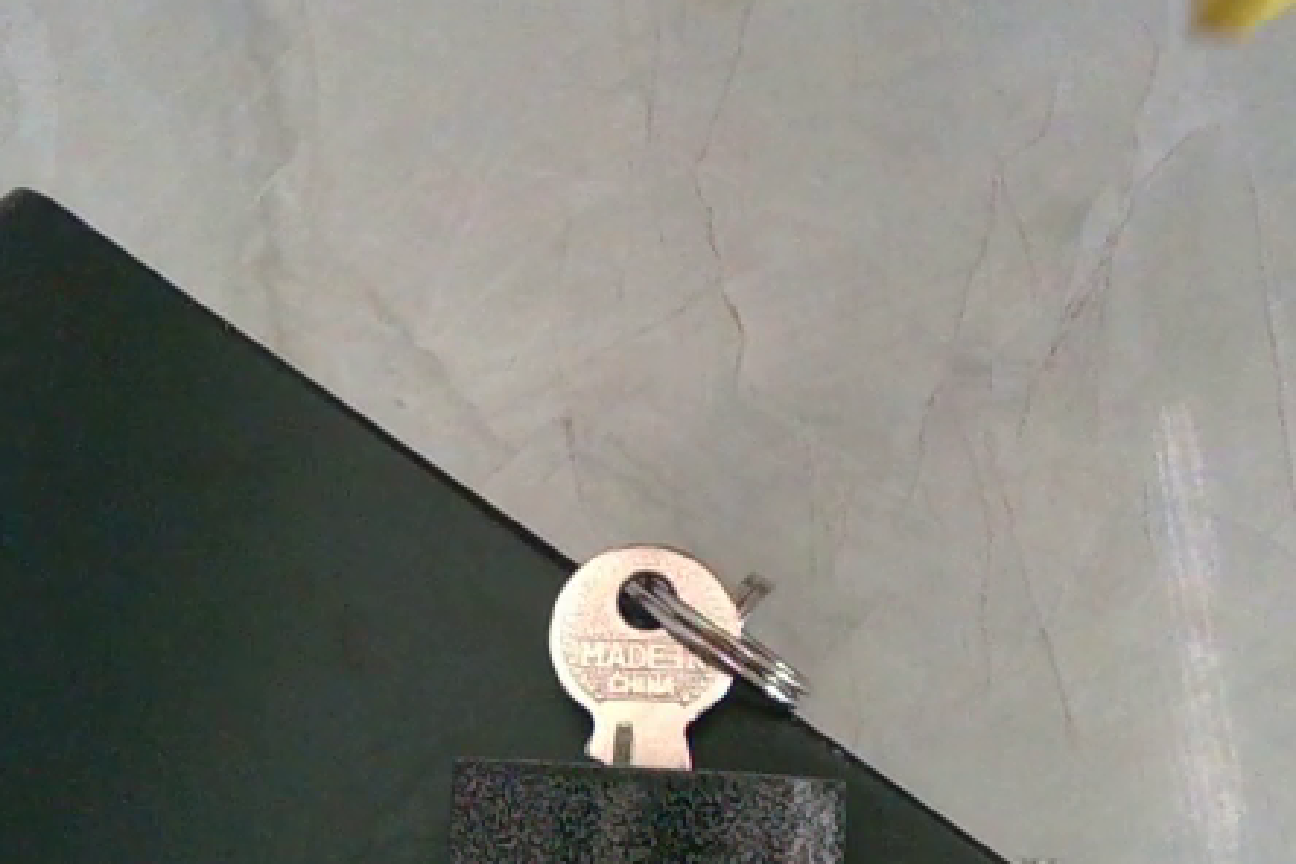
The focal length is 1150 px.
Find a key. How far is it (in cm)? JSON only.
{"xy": [643, 687], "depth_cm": 9.7}
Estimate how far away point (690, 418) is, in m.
0.300
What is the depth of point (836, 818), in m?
0.087
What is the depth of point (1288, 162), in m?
0.318
